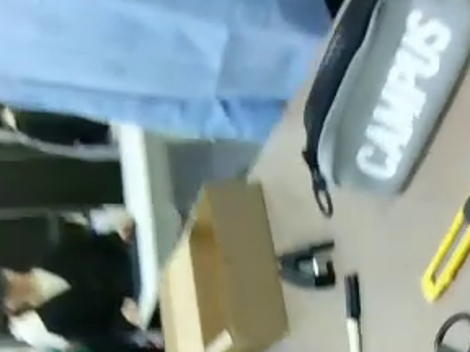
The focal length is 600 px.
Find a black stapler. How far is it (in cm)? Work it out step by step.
Position in the image: (307, 266)
Edges: (305, 246), (307, 286)
Apparent span = √((307 - 305)² + (286 - 246)²) = 40 px
Physical span ≈ 4.9 cm
Depth = focal length · physical span / apparent span = 600 · 4.9 / 40 = 73.5 cm
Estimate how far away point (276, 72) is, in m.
0.754
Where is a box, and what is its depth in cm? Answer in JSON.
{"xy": [242, 302], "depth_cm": 82.5}
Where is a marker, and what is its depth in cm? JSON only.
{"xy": [351, 279], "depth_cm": 62.0}
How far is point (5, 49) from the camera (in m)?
0.698
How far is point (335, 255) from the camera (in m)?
0.667
